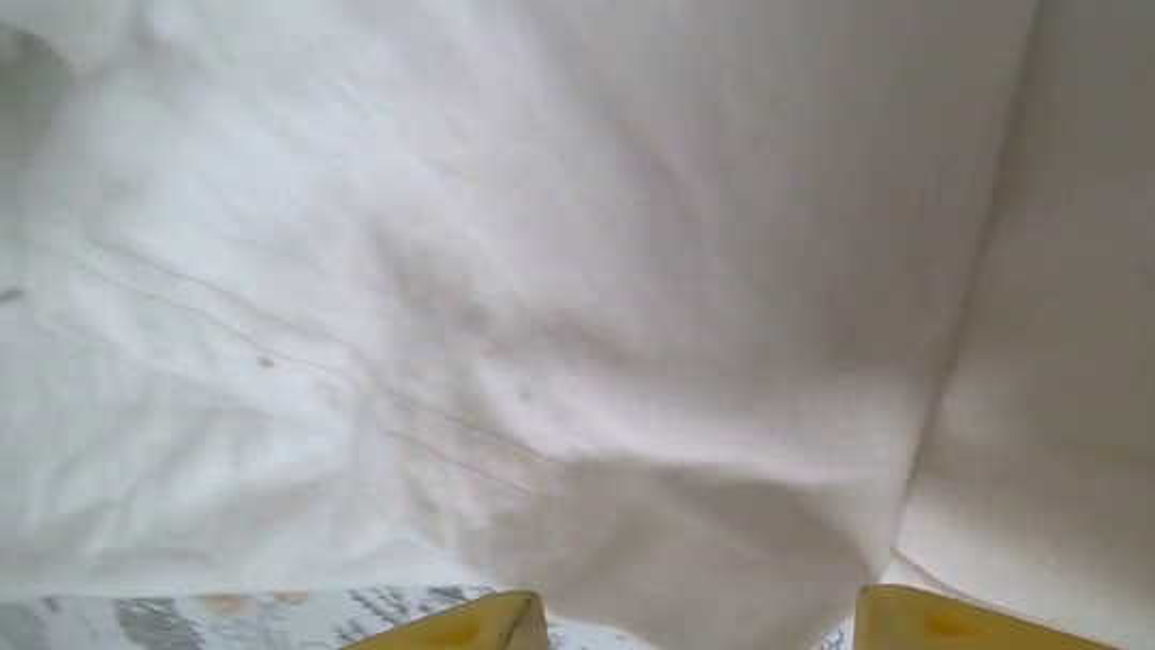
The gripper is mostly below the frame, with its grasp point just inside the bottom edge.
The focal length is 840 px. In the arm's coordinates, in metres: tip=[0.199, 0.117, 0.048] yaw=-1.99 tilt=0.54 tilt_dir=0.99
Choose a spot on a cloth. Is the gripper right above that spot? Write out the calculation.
Cloth: at (728, 610)
Where the gripper would land: (821, 477)
Gap right in the image ≈ -0.010 m
Gap up in the image ≈ -0.022 m
Image right, in the arm's axes = (cos(yaw), sin(yaw)) = (cos(-1.99), sin(-1.99)) = (-0.407, -0.913)
Image up, in the arm's axes = (-sin(yaw), cos(yaw)) = (0.913, -0.407)
Move = gap right * image right + gap up * image up = -0.010 * (-0.407, -0.913) + (-0.022) * (0.913, -0.407) = (-0.016, 0.018) m
Goal = tip + move = (0.199, 0.117) + (-0.016, 0.018) = (0.183, 0.135) m
Length of the move = sqrt((-0.016)^2 + 0.018^2) = 0.024 m
Lined up (within 0.02 m)? 0.024 >= 0.02, so no
